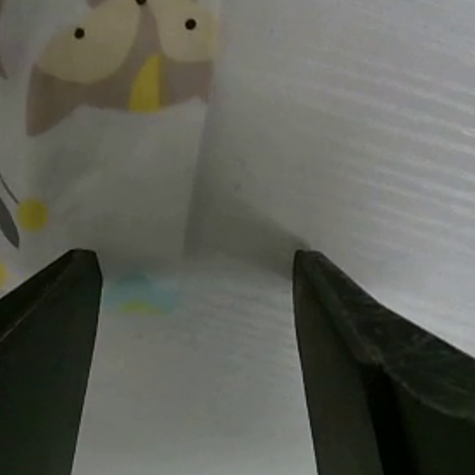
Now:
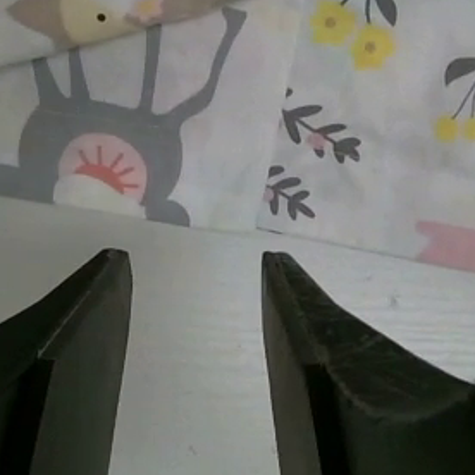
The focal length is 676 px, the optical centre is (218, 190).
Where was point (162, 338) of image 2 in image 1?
out of view
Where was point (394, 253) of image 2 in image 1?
out of view
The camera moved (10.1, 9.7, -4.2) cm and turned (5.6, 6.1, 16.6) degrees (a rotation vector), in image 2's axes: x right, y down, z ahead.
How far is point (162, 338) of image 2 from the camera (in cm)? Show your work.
Same point in image 1: out of view, so can't triangulate
Depth ≈ 22.6 cm
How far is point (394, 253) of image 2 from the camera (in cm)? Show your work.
Same point in image 1: out of view, so can't triangulate
Depth ≈ 22.4 cm
